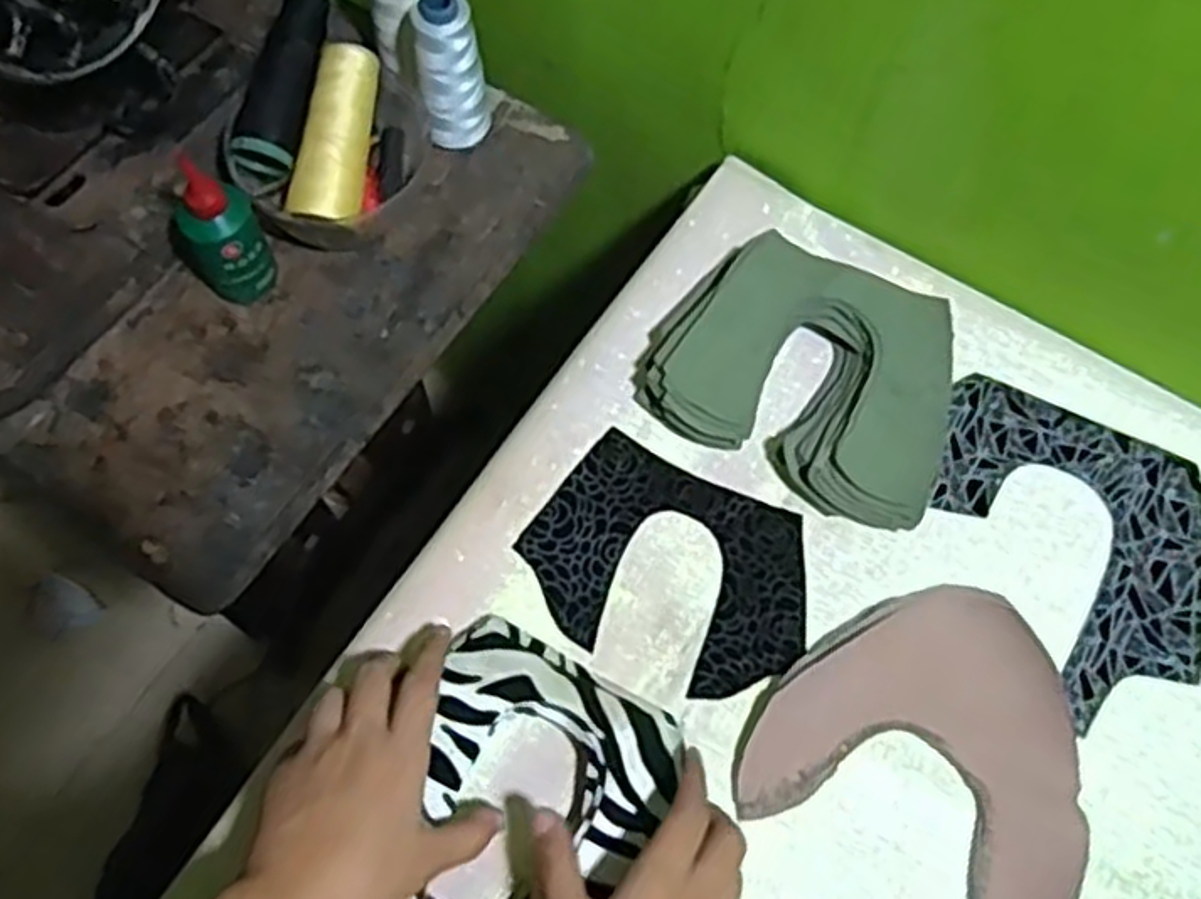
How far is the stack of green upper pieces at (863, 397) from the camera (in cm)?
60.6
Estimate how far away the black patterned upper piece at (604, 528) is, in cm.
57.9
